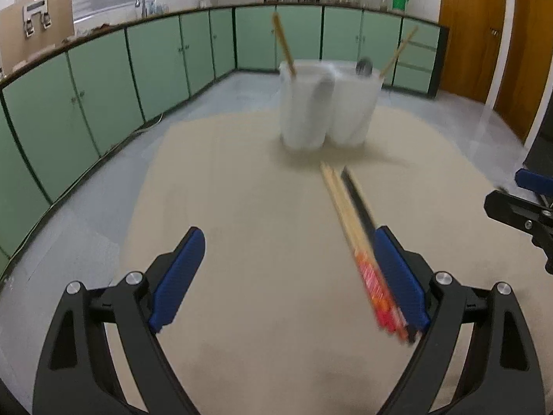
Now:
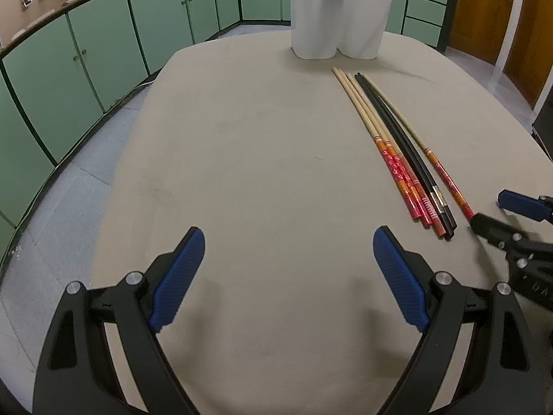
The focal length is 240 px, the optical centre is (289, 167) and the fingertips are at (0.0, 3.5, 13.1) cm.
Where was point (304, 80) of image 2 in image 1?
[291, 180]
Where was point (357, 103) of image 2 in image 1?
[340, 209]
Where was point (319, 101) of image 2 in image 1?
[304, 208]
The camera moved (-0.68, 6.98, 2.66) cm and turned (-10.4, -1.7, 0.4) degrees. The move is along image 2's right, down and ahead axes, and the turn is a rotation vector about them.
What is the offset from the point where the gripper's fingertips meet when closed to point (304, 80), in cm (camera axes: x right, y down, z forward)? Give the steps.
Match in image 1: (291, 180)
Lens distortion: too large to triangulate
Depth: about 28.9 cm
Right of the camera: about 2.0 cm
Down from the camera: about -11.1 cm
From the fingertips = (right, down, depth) - fingertips = (2.0, -11.1, 28.9) - (0.0, 3.5, 13.1) = (2.0, -14.6, 15.8) cm
If I closed now, would that point be between the fingertips? no
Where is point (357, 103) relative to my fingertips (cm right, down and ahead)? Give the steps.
Match in image 1: (340, 209)
Lens distortion: too large to triangulate
Depth: about 25.1 cm
Right of the camera: about 7.6 cm
Down from the camera: about -7.2 cm
From the fingertips = (right, down, depth) - fingertips = (7.6, -7.2, 25.1) - (0.0, 3.5, 13.1) = (7.6, -10.7, 12.0) cm
If I closed now, would that point be between the fingertips? no
